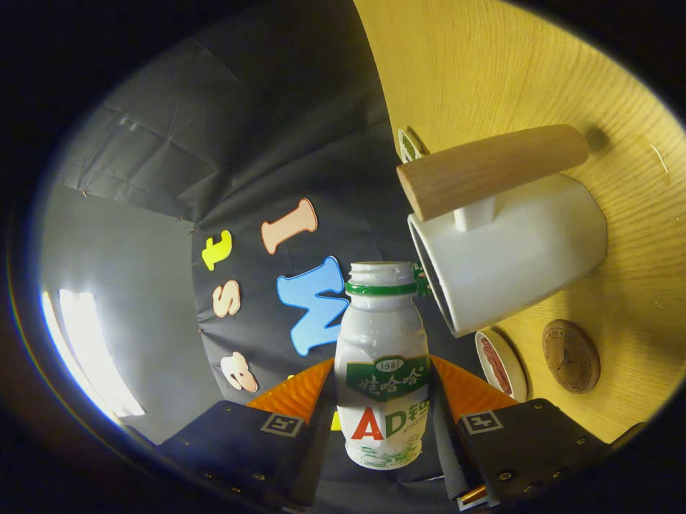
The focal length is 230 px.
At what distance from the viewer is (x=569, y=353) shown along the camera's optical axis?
3.99 inches

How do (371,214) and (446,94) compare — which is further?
(371,214)

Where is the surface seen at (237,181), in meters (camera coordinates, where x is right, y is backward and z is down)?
(-0.589, -1.123, -0.463)

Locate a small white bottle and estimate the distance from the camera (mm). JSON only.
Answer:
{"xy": [382, 357], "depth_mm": 98}

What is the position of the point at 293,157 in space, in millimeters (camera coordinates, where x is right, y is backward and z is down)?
(-267, -1053, -561)

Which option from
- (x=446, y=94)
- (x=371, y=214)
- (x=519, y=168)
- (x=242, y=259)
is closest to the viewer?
(x=519, y=168)

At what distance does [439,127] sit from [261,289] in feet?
3.264

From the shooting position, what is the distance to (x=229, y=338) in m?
1.058

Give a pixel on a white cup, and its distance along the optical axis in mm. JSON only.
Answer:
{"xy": [515, 250], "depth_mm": 75}

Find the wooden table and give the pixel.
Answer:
(644,235)

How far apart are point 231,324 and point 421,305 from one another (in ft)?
3.086

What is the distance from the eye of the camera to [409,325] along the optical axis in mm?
105

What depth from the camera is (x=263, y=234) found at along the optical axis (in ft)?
3.621

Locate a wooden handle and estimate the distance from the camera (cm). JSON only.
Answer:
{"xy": [490, 170], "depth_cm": 5.3}

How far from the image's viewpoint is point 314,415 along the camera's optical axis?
7.5cm

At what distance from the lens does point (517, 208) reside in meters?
0.076

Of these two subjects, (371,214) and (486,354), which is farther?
(371,214)

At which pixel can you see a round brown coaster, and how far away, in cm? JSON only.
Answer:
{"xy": [570, 355], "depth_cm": 9.9}

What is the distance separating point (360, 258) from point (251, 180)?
0.775 metres

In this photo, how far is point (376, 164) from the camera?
0.946m

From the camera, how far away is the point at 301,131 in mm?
928

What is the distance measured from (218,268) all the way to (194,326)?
51.1 cm
